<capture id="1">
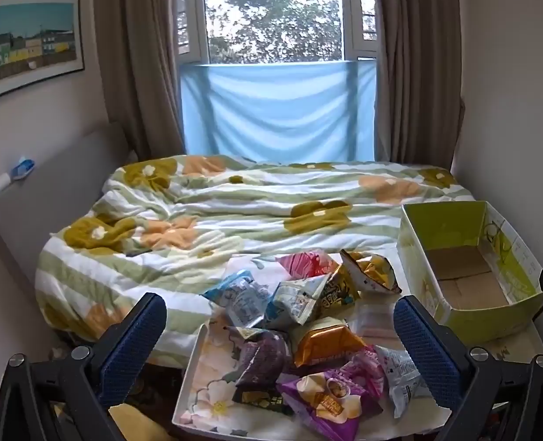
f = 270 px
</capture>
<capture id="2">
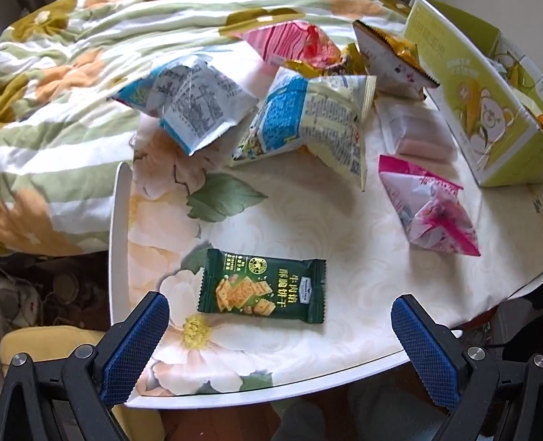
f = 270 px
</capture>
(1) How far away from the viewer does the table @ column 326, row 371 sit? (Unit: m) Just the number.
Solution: 0.180
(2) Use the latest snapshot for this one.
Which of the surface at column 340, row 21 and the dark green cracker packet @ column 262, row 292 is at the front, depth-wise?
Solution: dark green cracker packet @ column 262, row 292
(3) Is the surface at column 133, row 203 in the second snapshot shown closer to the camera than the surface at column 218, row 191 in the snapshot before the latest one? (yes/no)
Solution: yes
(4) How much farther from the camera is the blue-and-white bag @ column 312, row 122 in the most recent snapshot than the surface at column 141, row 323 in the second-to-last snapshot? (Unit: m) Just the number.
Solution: 0.096
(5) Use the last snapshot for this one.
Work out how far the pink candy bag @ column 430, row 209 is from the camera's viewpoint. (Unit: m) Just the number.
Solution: 0.203
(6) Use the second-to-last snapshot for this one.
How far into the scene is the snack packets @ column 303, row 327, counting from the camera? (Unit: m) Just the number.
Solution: 0.400
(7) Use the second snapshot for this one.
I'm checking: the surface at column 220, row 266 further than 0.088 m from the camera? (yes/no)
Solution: yes
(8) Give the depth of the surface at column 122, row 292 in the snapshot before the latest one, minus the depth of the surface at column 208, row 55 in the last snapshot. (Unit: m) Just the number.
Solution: 0.476
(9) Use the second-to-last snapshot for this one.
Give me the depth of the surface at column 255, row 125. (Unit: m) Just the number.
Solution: 1.677
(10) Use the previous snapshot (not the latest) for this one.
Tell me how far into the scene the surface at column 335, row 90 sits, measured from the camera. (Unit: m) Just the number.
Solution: 1.515
